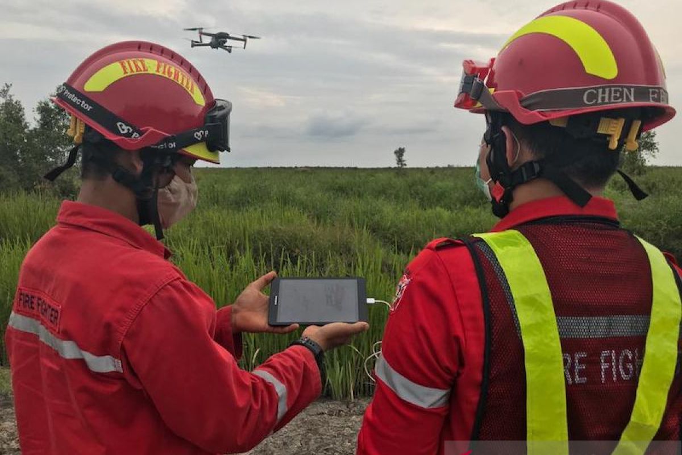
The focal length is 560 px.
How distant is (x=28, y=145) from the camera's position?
50.5 feet

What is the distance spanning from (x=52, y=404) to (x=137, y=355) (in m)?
0.36

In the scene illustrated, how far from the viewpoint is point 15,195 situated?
37.8 feet

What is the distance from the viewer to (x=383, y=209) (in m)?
12.5

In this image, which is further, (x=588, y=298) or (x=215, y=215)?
(x=215, y=215)

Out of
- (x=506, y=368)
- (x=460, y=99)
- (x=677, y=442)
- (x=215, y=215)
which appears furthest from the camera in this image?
(x=215, y=215)

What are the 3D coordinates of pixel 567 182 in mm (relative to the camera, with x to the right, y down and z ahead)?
(574, -114, 1411)

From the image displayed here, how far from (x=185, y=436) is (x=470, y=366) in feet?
2.64

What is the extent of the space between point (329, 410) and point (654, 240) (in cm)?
704

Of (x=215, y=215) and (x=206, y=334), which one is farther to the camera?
(x=215, y=215)

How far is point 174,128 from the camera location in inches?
71.8

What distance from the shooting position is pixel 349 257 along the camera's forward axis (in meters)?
7.11

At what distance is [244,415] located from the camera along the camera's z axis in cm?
155

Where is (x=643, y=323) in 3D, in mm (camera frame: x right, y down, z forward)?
(739, 234, 1362)

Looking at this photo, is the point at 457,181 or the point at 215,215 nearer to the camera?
the point at 215,215

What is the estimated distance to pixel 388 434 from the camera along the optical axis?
54.2 inches

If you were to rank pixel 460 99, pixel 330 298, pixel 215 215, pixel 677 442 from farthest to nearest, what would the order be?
pixel 215 215, pixel 330 298, pixel 460 99, pixel 677 442

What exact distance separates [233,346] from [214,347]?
0.77 metres

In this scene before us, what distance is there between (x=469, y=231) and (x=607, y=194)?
3520mm

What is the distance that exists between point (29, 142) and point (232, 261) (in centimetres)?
1182

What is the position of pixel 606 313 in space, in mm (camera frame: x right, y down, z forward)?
(629, 204, 1319)

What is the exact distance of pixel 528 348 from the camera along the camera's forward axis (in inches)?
49.3

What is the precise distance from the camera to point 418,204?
16.3 meters
